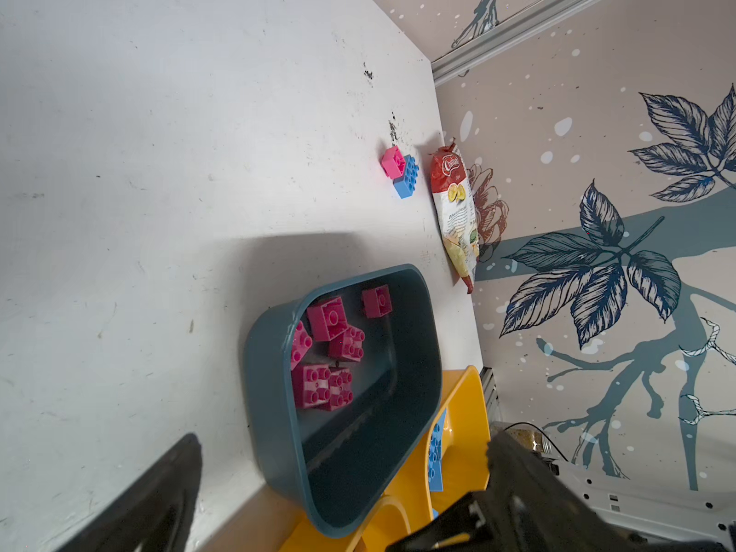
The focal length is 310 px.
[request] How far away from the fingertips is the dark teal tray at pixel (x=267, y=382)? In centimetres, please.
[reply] 12.4 centimetres
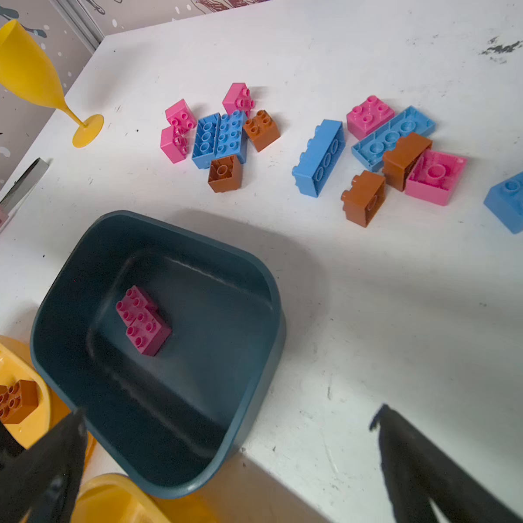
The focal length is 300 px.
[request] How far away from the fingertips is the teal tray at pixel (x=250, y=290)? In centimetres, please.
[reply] 18.6 centimetres
